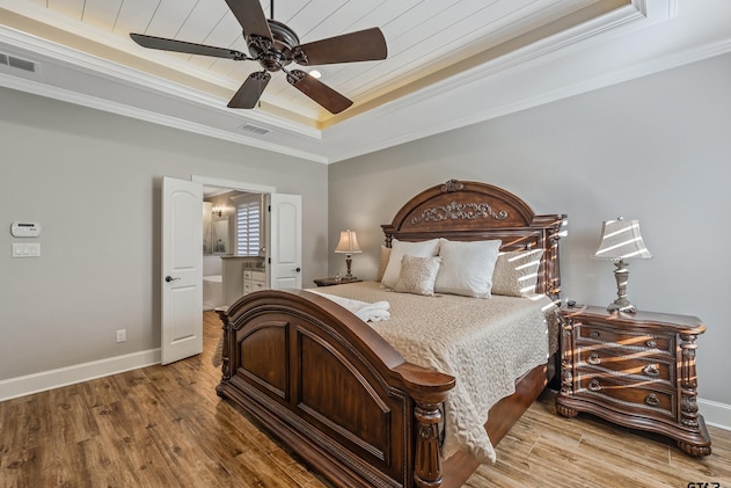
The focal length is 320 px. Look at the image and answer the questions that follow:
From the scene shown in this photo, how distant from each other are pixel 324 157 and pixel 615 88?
3.74 m

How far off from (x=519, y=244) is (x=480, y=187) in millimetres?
715

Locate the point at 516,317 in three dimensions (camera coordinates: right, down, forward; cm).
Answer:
(101, 49, 218)

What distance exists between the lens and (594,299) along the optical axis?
9.18 feet

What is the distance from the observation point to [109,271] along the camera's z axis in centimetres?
326

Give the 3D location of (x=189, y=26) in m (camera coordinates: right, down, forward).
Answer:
(-1.38, -1.71, 2.53)

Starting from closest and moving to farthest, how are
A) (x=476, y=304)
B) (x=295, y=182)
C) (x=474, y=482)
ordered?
(x=474, y=482) < (x=476, y=304) < (x=295, y=182)

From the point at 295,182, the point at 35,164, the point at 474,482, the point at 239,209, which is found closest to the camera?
the point at 474,482

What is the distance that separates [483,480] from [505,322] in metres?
0.87

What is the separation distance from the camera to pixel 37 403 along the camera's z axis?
8.62 feet

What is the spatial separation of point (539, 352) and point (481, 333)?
0.94 metres

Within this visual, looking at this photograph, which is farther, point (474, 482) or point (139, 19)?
point (139, 19)

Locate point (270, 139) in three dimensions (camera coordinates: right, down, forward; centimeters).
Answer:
(-128, -141, 436)

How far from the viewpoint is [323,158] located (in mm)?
5270

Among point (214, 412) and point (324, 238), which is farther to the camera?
point (324, 238)

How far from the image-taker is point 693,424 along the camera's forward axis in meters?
2.01

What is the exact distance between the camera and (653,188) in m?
2.55

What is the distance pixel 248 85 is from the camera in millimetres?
2273

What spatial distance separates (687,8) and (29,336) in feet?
18.0

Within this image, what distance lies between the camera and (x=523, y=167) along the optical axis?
322 centimetres

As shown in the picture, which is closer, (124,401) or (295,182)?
(124,401)

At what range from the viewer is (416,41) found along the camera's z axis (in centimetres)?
272

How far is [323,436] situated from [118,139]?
3498 mm
